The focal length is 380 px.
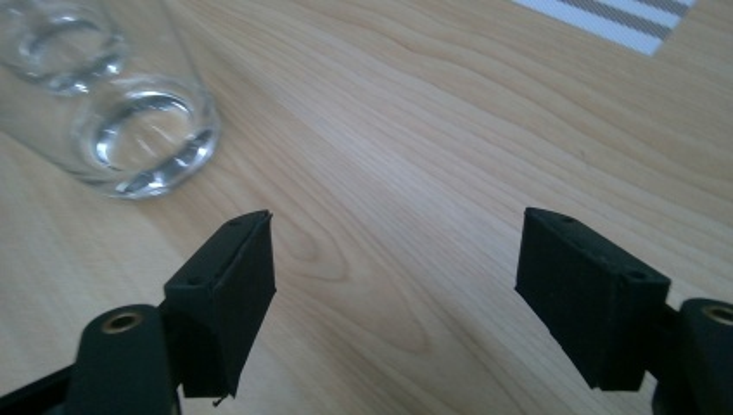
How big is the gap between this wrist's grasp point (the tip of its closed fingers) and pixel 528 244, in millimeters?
37

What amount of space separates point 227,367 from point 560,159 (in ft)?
0.478

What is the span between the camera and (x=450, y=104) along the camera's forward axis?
6.83 inches

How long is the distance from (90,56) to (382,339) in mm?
202

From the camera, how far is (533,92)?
0.571 feet

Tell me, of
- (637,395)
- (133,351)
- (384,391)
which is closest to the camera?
(133,351)

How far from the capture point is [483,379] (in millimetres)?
116

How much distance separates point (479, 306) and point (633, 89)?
130 mm

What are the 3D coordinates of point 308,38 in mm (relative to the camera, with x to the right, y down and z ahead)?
(-31, -91, 203)

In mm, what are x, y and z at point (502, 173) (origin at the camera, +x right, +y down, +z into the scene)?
(56, -14, 153)

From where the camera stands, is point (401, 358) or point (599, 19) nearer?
point (401, 358)

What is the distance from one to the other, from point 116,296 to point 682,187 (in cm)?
21.8

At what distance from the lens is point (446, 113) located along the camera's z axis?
0.171m

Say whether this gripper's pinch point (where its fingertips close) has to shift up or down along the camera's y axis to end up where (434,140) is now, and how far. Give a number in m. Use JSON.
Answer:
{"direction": "up", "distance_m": 0.035}

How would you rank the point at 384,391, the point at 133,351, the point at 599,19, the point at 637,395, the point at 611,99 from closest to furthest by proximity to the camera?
the point at 133,351 → the point at 637,395 → the point at 384,391 → the point at 611,99 → the point at 599,19

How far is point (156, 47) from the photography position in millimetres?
207

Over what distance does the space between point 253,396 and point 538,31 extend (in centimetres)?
21.1

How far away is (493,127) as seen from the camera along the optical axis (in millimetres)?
165

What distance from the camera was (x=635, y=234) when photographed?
0.450 feet

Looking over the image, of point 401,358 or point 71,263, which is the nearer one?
point 401,358

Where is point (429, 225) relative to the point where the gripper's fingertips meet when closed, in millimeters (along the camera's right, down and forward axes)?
(15, 0, 31)

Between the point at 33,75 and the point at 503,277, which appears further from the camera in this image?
the point at 33,75

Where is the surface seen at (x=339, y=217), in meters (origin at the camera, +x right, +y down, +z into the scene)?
(-0.010, 0.004, 0.148)

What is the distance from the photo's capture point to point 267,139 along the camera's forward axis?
0.169 m

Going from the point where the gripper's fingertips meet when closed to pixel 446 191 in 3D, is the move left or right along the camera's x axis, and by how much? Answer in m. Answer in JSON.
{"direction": "right", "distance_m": 0.024}

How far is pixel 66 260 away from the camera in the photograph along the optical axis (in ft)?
0.476

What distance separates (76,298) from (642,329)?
17.1 cm
